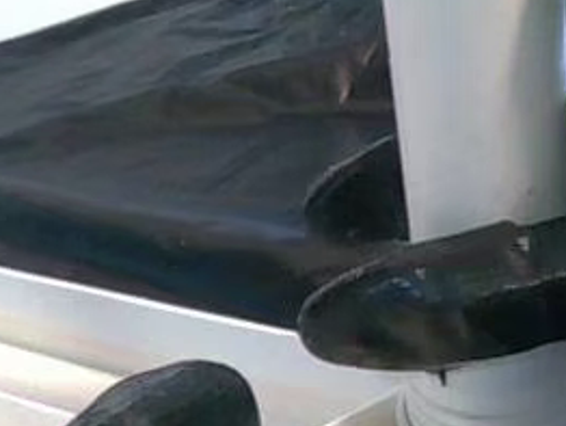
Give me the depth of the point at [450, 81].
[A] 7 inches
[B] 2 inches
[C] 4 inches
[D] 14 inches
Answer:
A
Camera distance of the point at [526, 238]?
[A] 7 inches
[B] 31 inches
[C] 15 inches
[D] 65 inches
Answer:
A
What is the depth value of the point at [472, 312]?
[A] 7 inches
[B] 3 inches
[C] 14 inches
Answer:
A
